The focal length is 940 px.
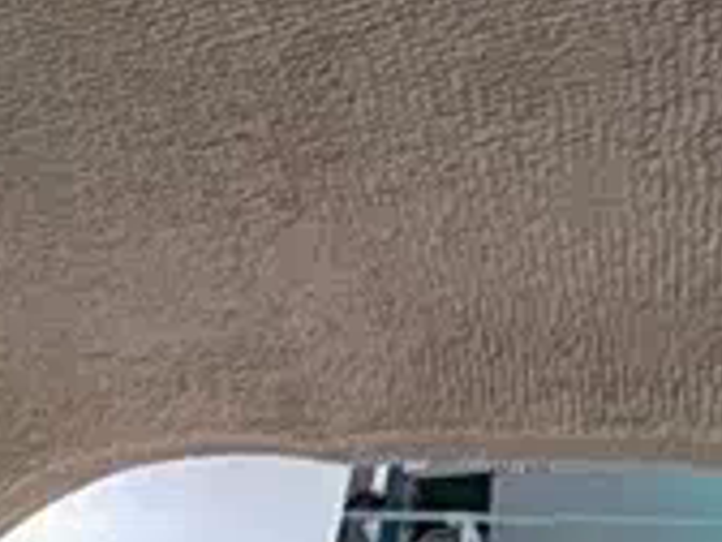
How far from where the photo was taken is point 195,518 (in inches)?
14.35

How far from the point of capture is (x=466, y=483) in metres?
2.651

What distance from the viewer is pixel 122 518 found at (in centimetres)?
32.1

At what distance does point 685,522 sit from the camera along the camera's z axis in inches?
88.52

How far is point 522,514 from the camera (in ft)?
7.958

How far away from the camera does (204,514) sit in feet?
1.219
